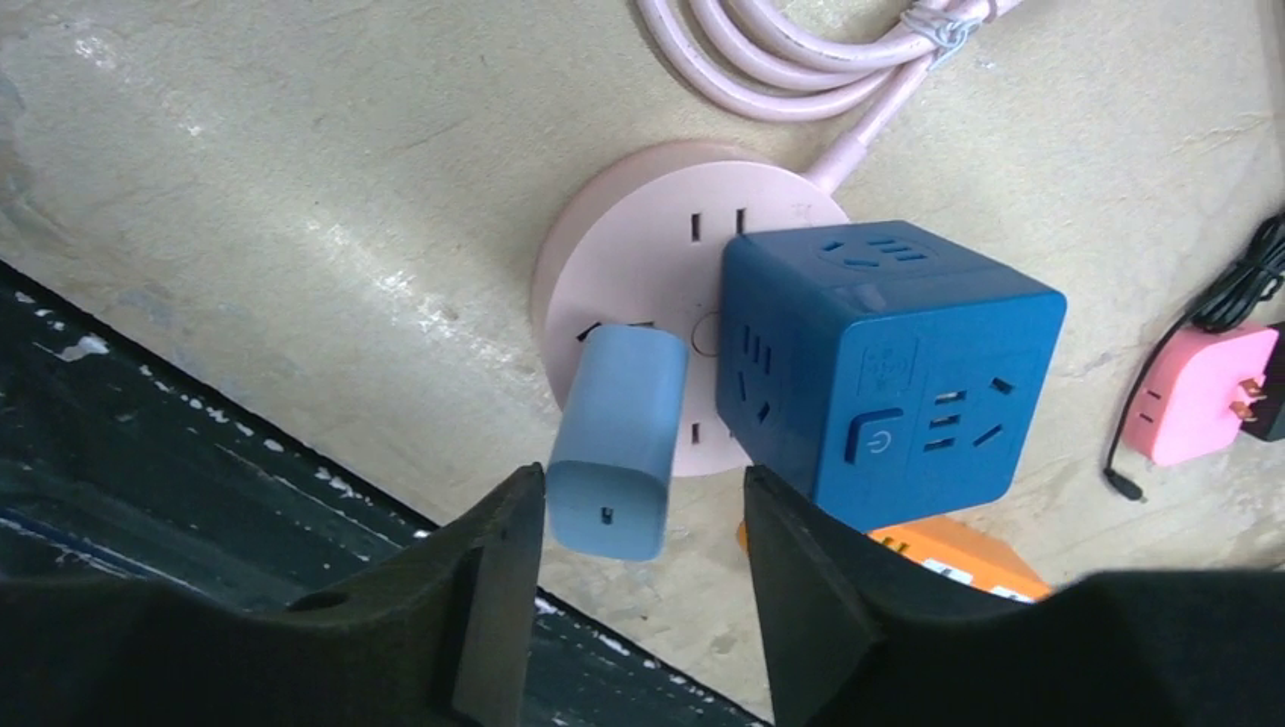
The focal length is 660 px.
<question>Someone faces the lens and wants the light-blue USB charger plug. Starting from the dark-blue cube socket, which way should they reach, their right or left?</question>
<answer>right</answer>
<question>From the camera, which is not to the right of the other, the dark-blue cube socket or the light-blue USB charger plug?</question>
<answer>the light-blue USB charger plug</answer>
